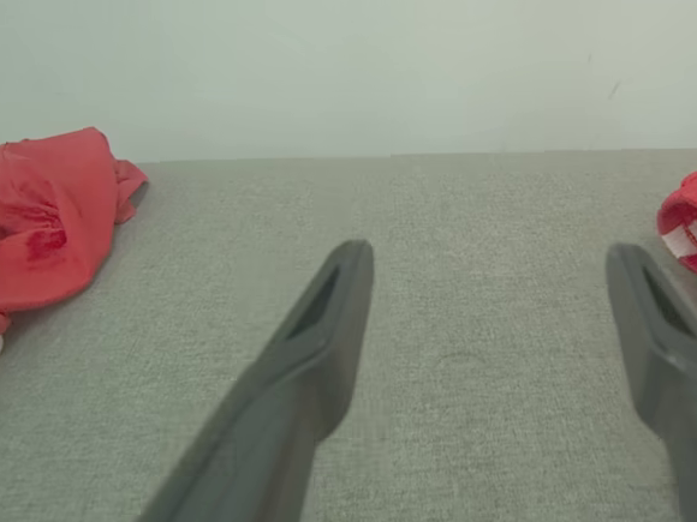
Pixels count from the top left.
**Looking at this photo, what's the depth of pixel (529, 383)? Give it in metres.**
approximately 0.244m

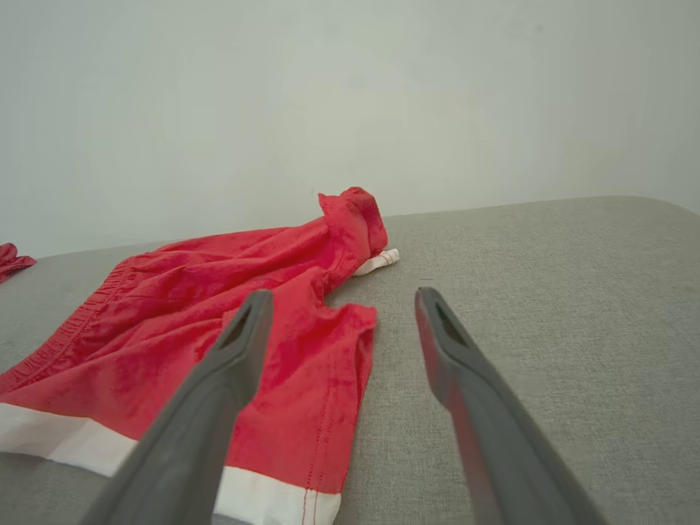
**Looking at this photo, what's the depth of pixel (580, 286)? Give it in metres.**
approximately 0.282m

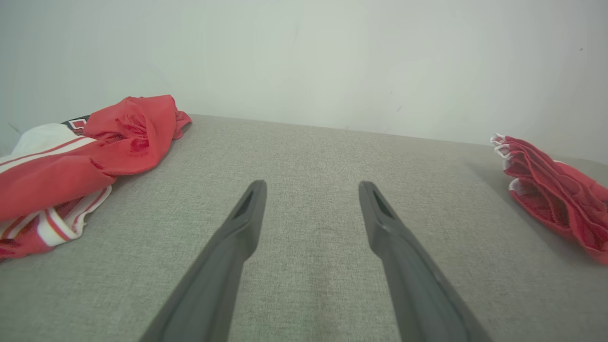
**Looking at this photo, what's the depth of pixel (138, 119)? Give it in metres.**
approximately 0.277m

